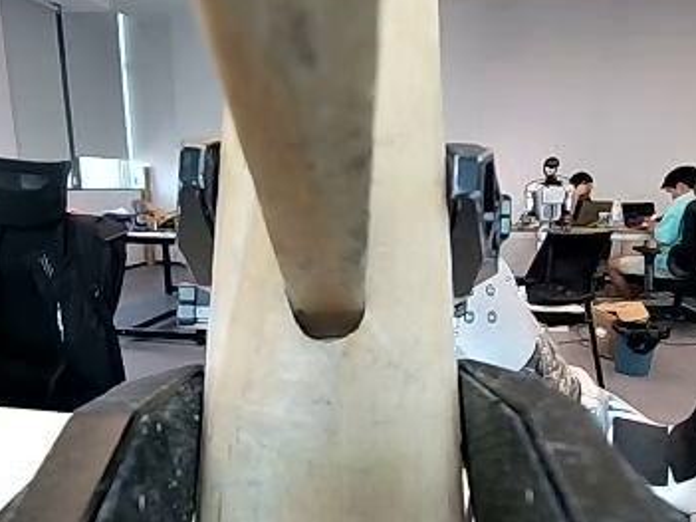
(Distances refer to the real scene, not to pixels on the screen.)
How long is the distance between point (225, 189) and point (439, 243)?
0.122 feet

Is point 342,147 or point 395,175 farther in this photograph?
point 395,175

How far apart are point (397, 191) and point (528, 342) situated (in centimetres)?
19.8

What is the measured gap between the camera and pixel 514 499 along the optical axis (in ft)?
0.23

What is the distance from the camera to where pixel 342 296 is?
0.267 ft

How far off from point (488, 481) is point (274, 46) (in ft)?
0.19

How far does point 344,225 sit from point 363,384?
0.03m

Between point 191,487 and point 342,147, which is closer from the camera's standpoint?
point 342,147

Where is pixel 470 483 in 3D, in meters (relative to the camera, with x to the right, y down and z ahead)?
(0.017, 0.031, 0.083)

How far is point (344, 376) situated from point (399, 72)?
0.166 feet

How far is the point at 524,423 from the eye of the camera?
7.2cm

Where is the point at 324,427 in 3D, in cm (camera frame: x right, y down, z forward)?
(-0.3, 2.3, 8.2)

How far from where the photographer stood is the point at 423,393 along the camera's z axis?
3.40 inches

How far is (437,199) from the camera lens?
10.0 cm

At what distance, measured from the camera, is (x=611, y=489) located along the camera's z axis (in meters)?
0.06

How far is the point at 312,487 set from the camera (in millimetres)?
79

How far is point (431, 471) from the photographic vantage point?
83 millimetres

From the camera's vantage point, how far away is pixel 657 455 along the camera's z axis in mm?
331

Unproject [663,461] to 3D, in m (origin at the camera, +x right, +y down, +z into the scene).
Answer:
(0.173, 0.111, 0.330)
